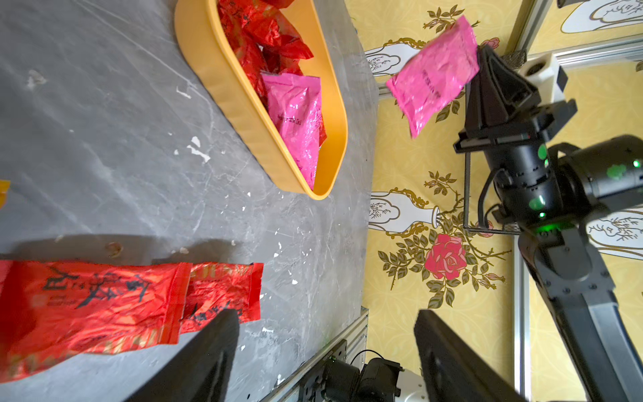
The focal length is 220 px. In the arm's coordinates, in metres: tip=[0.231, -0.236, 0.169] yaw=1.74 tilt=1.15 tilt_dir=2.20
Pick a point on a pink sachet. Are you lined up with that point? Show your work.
Pink sachet: pixel (434, 76)
Where the gripper would land if it went straight down: (152, 268)
Offset right in the image ≈ 0.153 m
Offset up in the image ≈ 0.146 m
Image right, in the arm's axes = (cos(yaw), sin(yaw)) = (cos(1.74), sin(1.74)) = (-0.168, 0.986)
Image up, in the arm's axes = (-sin(yaw), cos(yaw)) = (-0.986, -0.168)
Move = offset right * image right + offset up * image up = 0.153 * (-0.168, 0.986) + 0.146 * (-0.986, -0.168) = (-0.170, 0.126) m
New position = tip + move = (0.231, -0.236) + (-0.170, 0.126) = (0.061, -0.110) m
Distance to move = sqrt((-0.170)^2 + 0.126^2) = 0.212 m
Lined up (within 0.02 m)? 0.212 >= 0.02, so no
